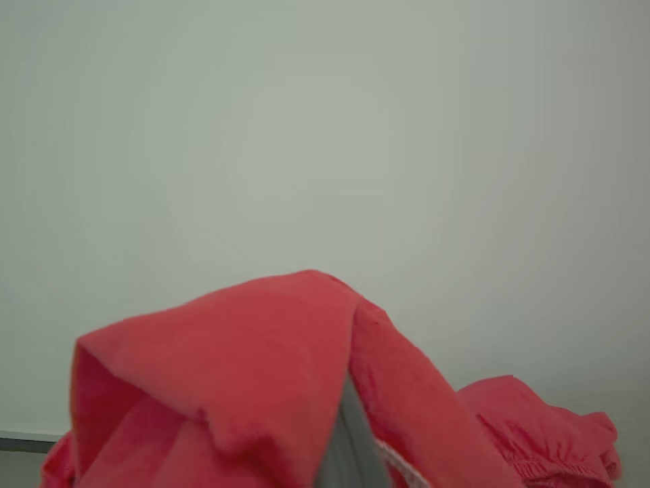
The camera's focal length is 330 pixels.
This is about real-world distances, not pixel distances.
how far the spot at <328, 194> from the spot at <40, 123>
58.6 cm

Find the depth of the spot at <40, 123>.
61.0 cm

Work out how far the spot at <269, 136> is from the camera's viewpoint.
62.7 cm

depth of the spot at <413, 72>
61.4 cm

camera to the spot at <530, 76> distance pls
61.8 cm

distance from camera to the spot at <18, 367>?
69.6 cm

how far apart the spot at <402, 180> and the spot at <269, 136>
26.3 cm

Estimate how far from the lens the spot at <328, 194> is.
64.7 cm

